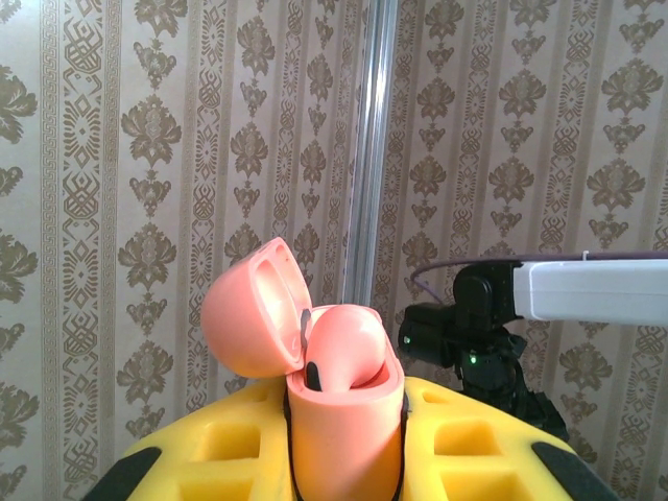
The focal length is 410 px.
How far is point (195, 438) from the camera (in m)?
0.066
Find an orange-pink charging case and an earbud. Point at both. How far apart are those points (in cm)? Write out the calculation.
Orange-pink charging case: at (347, 433), depth ~ 6.4 cm
Earbud: at (347, 347), depth ~ 7.2 cm
Offset in the image plane ~ 1.2 cm
Depth offset = 7.2 - 6.4 = 0.8 cm
Total distance = sqrt(offset in the image plane**2 + depth offset**2) = sqrt(1.2**2 + 0.8**2) = 1.4 cm
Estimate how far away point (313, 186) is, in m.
0.675
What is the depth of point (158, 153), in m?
0.440
